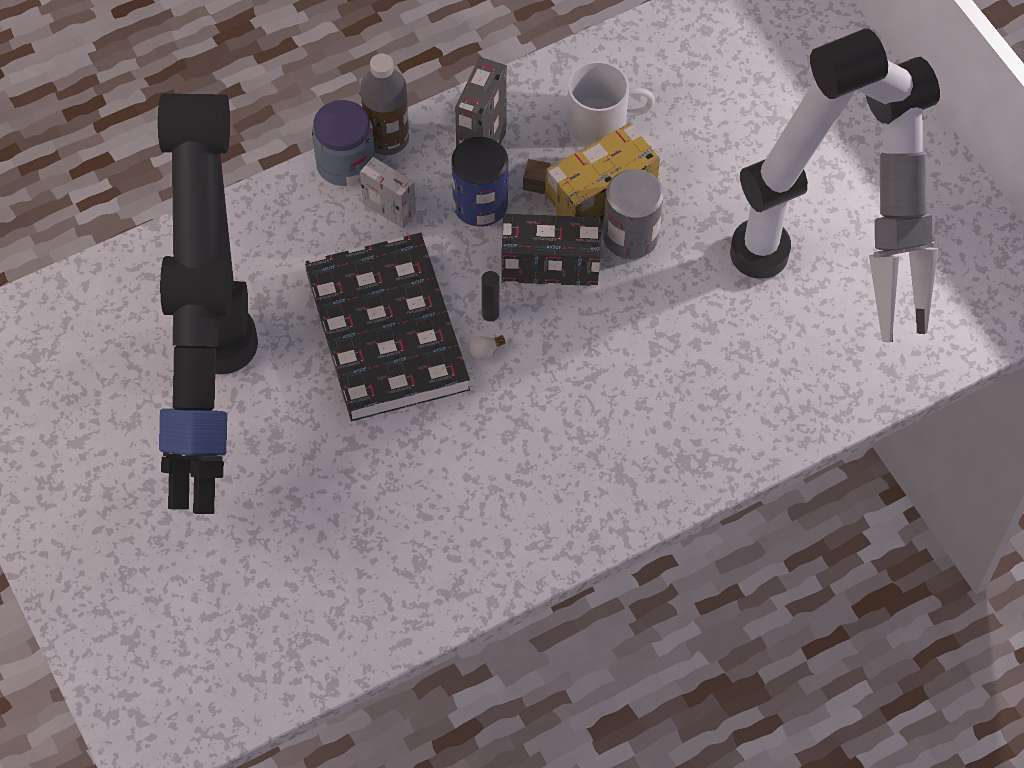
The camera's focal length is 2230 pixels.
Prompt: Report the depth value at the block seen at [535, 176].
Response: 2.98 m

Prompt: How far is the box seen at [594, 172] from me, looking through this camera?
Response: 2.93 m

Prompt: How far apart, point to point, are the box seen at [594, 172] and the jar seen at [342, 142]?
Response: 0.33 m

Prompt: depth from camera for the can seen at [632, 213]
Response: 2.86 m

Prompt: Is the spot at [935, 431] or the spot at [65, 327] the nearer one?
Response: The spot at [65, 327]

